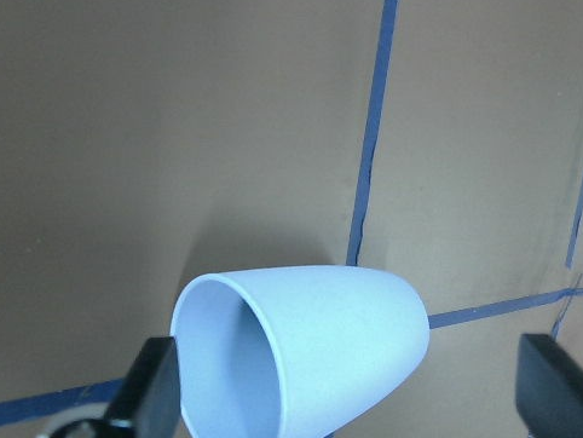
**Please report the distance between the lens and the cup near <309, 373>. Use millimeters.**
196 mm

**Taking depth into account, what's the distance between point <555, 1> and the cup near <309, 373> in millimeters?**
316 mm

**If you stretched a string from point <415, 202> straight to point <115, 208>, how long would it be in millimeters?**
176 mm

